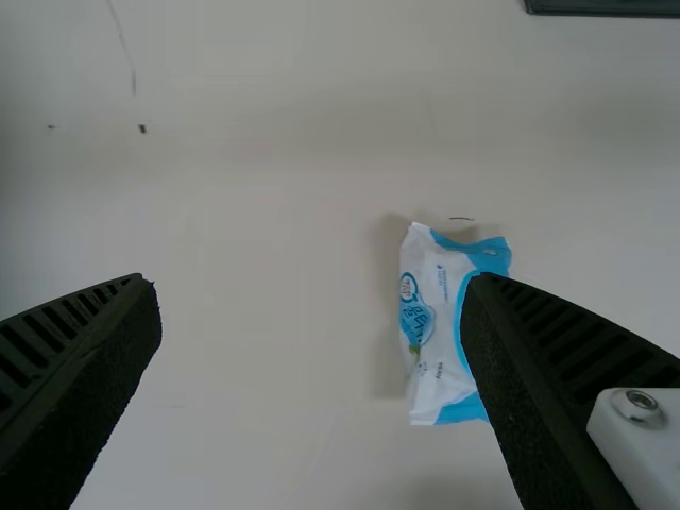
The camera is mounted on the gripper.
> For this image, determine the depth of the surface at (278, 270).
It's 12.1 inches away.
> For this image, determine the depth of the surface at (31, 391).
It's 2.9 inches away.
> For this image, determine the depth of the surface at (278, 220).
It's 12.3 inches away.
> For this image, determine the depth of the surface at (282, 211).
It's 12.4 inches away.
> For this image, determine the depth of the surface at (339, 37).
It's 13.7 inches away.
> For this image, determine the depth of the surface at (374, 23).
It's 14.1 inches away.
